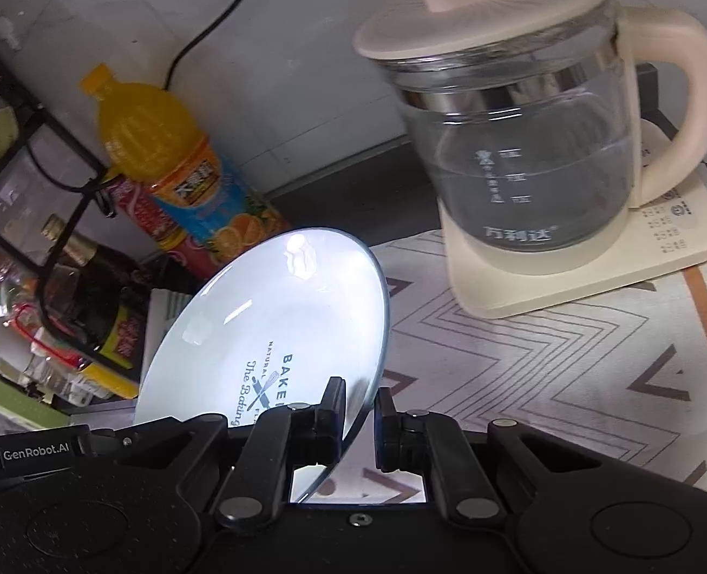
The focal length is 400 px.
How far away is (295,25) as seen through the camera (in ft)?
0.97

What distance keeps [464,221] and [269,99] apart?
23.1 cm

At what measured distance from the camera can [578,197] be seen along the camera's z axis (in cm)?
19.4

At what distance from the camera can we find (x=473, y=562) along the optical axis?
0.04 metres

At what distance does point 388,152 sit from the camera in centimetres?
39.1

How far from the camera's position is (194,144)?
32.0 cm

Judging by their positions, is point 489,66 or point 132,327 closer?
point 489,66

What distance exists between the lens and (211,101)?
1.162 feet

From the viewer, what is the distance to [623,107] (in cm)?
16.5

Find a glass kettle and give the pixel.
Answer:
(527,144)

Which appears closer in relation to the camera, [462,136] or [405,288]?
[462,136]

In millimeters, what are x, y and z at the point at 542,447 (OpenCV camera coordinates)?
(41, 34, 75)

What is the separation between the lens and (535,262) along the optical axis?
0.798ft

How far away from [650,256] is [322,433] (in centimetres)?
24.6

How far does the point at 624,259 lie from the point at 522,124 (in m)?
0.13

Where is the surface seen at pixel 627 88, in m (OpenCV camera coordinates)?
(0.145, -0.107, 0.158)

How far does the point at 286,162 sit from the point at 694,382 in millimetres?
421

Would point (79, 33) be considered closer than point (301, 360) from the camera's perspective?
No
